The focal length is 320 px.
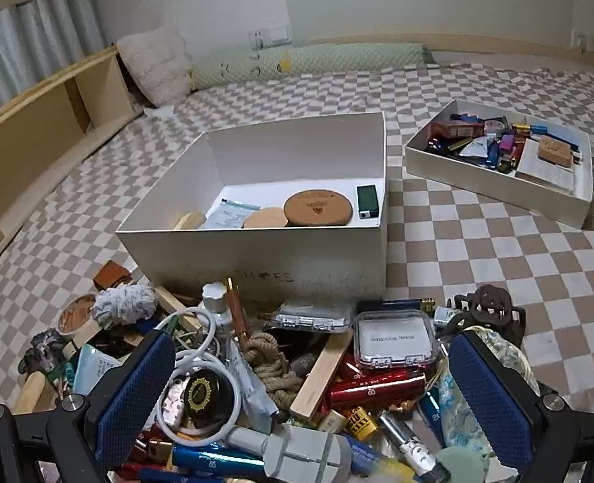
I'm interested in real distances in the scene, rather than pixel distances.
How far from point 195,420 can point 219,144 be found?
1.437 ft

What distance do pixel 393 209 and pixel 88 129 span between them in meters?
1.251

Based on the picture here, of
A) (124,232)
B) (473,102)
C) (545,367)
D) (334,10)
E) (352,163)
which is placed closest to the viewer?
(545,367)

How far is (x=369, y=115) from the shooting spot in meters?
0.441

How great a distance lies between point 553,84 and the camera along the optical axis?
27.28 inches

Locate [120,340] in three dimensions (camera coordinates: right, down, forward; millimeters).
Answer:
(-212, 118, 335)

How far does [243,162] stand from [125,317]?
1.086 feet

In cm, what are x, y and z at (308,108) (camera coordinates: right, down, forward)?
(2.7, -34.1, 78.8)

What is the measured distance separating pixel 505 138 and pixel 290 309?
0.503 metres

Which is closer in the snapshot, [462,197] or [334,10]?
[462,197]

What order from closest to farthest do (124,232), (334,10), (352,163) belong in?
(124,232) → (352,163) → (334,10)

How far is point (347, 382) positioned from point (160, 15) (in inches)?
58.61

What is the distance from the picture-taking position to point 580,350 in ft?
0.726

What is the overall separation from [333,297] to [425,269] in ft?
0.389

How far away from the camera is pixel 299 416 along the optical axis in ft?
0.763

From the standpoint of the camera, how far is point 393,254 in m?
0.386

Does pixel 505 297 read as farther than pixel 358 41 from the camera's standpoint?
No

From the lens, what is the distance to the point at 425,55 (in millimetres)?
956

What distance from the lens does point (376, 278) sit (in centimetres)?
29.8

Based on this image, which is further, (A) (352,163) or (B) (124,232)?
(A) (352,163)

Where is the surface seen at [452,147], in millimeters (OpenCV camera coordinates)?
(268, -164, 500)

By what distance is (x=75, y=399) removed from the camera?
6.6 cm

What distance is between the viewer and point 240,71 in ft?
3.536
